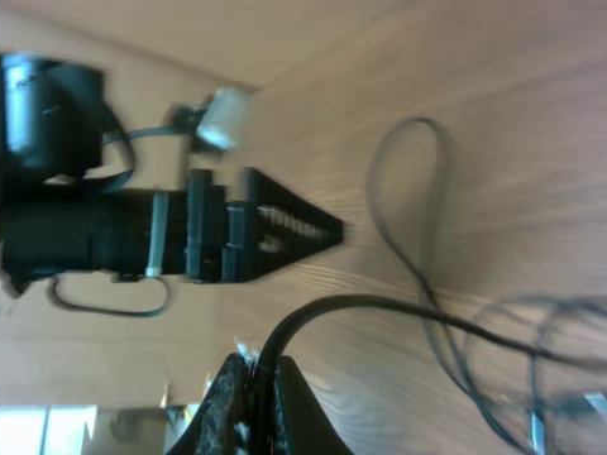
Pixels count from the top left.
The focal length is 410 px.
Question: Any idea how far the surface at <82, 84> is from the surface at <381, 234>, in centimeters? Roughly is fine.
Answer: That's roughly 41 cm.

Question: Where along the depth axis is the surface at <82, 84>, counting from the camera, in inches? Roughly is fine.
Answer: 8 in, roughly.

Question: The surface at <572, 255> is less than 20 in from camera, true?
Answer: yes

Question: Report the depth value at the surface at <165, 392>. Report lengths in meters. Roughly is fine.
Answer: The depth is 0.92 m.

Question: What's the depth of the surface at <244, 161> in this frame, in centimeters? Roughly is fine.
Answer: Depth: 97 cm.

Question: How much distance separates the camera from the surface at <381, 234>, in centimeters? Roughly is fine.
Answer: 54 cm.

